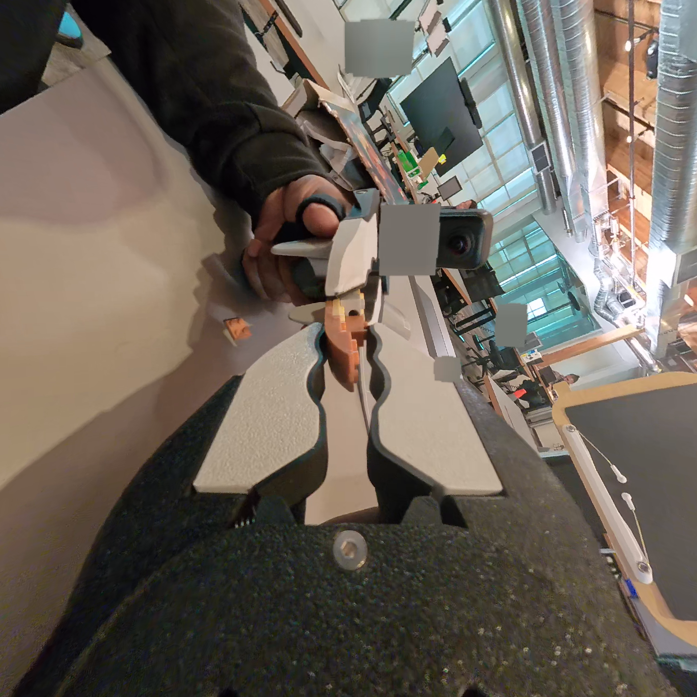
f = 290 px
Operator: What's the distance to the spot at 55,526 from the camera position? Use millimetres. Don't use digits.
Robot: one hundred fifteen millimetres
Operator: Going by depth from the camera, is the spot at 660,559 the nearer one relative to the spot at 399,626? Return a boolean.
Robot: false
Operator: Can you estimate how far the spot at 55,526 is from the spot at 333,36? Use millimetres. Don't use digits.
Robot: five thousand five hundred sixty-seven millimetres
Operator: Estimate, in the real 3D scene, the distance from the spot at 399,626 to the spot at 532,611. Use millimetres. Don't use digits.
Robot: twenty millimetres
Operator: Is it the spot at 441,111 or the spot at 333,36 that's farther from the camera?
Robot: the spot at 441,111
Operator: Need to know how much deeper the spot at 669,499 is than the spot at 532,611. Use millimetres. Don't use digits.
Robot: three hundred sixty-six millimetres
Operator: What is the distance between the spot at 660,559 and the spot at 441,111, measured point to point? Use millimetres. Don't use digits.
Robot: five thousand eight hundred seventy-nine millimetres
